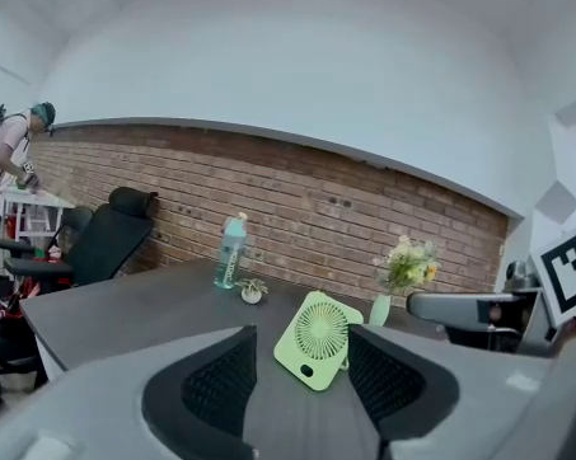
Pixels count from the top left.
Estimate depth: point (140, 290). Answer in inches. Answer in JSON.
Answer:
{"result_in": 18.5}
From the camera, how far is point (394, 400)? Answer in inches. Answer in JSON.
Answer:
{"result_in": 2.4}
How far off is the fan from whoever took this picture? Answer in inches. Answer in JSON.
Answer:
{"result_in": 13.2}
